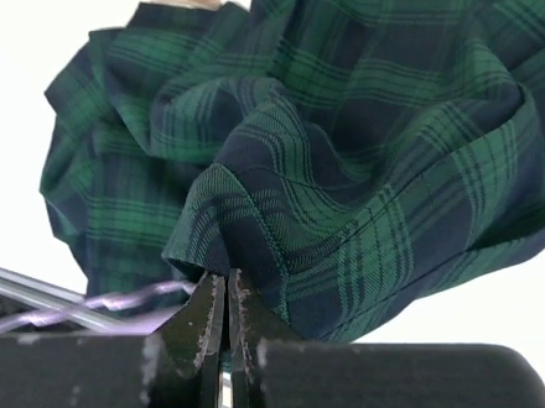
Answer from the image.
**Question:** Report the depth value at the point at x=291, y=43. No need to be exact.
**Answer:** Estimated at 0.39 m.

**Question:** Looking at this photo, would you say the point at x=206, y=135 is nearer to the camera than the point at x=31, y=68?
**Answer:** yes

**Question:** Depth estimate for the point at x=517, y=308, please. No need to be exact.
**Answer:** It's roughly 0.38 m from the lens.

